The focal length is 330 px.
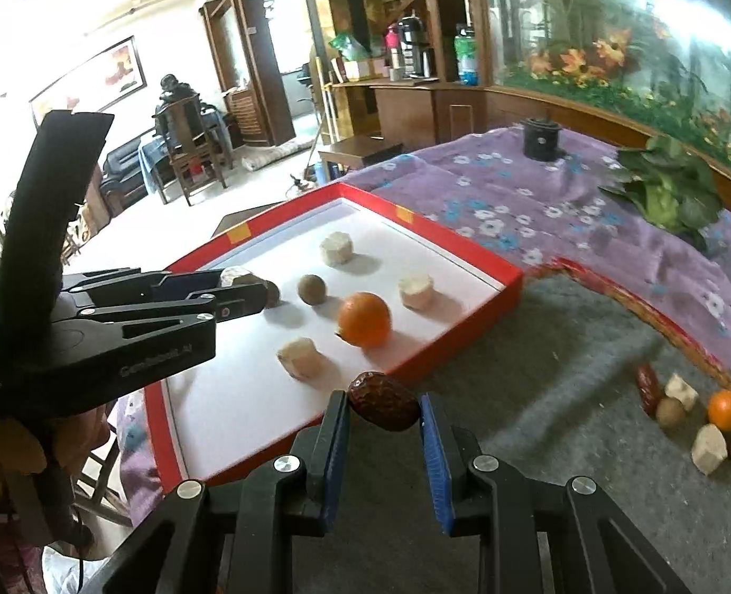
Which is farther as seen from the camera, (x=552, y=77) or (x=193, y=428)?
(x=552, y=77)

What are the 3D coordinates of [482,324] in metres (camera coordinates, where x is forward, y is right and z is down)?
(0.205, 0.077, 0.017)

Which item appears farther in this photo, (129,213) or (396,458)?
(129,213)

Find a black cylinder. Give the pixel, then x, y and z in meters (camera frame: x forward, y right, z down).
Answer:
[540, 139], at (0.420, 0.273, -0.257)

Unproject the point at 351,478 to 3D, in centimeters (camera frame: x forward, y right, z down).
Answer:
(15.5, -0.8, 9.7)

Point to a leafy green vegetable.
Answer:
(666, 192)

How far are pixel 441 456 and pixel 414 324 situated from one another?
0.15 m

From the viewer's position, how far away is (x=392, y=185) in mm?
418

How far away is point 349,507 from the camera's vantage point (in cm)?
14.3

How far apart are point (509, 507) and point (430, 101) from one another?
1615mm

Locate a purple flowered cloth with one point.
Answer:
[508, 197]

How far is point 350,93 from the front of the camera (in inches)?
74.06

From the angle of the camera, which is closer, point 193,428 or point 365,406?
point 365,406

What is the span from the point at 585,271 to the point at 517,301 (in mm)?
82

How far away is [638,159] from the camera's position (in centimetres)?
26.2

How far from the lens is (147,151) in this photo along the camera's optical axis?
2.64 metres

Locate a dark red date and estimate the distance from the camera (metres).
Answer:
(384,401), 0.116 metres

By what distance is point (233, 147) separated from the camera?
3.82 metres

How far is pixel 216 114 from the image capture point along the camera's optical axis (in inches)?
109.29

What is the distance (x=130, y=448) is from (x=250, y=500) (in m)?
0.20

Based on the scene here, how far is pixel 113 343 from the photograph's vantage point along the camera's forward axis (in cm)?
8.5
